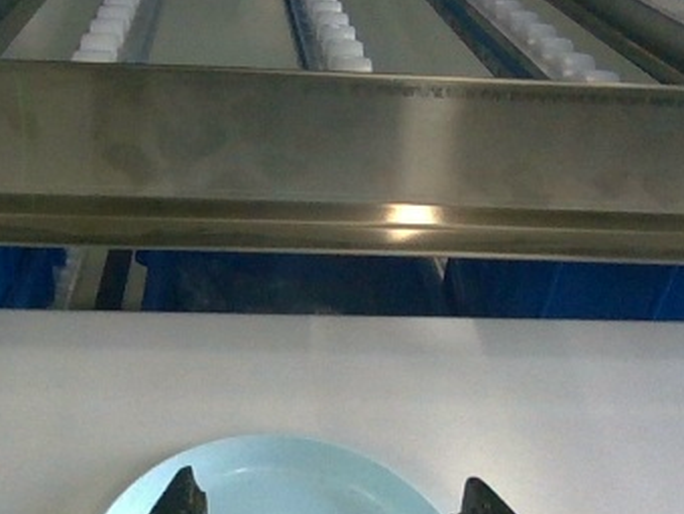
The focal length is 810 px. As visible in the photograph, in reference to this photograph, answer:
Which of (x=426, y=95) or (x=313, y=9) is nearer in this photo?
(x=426, y=95)

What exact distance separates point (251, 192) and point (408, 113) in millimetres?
87

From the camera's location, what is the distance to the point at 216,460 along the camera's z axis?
1.321 feet

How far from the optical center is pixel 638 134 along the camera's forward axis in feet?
1.424

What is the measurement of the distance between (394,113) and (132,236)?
0.149 m

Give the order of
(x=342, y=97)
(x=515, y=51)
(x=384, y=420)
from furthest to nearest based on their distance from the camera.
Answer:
1. (x=515, y=51)
2. (x=384, y=420)
3. (x=342, y=97)

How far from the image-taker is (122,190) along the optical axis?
1.326 feet

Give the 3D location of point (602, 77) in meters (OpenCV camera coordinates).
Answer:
(0.151, -0.104, 0.505)

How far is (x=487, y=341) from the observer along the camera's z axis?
0.533m

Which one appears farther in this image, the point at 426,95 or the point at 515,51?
the point at 515,51

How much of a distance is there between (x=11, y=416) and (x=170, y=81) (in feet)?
0.665

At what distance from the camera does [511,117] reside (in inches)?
16.35

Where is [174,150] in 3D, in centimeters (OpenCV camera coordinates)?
(-8.3, -5.2, 39.7)

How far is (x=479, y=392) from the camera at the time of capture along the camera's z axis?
492 millimetres

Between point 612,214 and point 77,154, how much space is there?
0.285m

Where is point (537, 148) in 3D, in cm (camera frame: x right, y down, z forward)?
(9.7, -5.4, 42.7)

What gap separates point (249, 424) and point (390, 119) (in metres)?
0.181

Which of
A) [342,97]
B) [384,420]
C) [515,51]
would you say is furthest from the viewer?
[515,51]

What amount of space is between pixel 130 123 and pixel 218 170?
4.9cm

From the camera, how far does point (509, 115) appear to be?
1.360 ft

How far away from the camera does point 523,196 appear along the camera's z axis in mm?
440

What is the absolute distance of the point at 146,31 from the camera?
1.957ft

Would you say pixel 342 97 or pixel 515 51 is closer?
pixel 342 97
